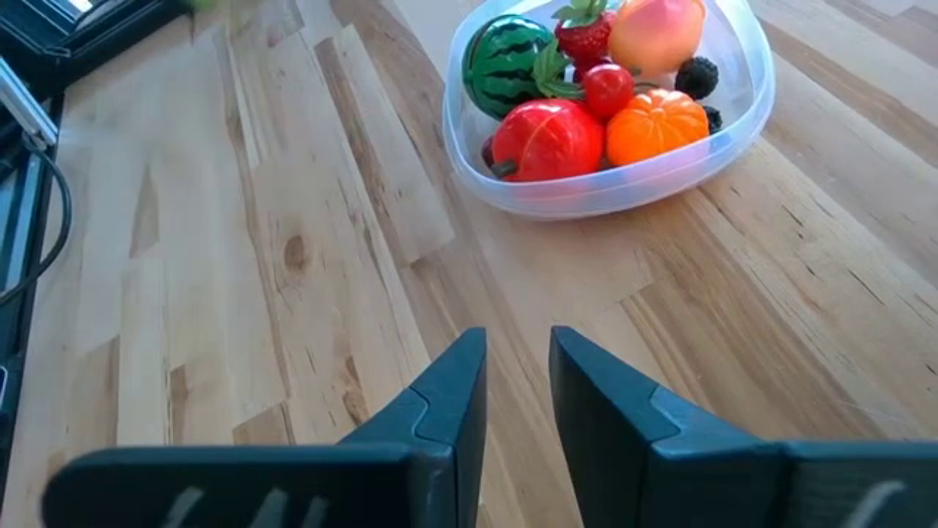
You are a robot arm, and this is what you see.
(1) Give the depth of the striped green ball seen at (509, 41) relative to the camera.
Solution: 28.6 cm.
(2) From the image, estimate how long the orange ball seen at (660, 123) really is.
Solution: 5.2 cm.
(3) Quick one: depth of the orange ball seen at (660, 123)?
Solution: 25.4 cm.
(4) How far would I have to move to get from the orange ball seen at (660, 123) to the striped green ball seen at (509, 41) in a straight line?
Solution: 10.4 cm.
